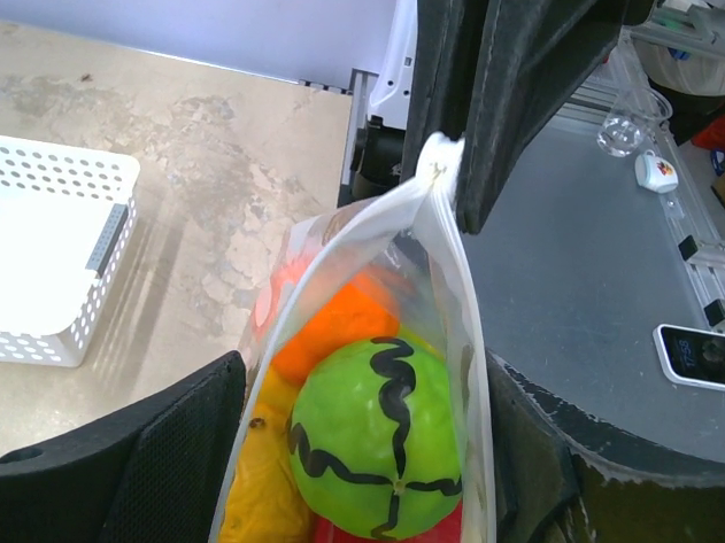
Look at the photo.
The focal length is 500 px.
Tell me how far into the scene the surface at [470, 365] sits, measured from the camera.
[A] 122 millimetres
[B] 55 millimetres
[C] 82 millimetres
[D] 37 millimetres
A
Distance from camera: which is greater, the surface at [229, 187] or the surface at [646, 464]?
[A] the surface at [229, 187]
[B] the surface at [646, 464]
A
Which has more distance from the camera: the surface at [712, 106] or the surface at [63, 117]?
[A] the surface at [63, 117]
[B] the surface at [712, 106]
B
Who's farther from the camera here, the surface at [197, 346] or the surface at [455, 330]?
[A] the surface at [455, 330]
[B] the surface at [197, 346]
B
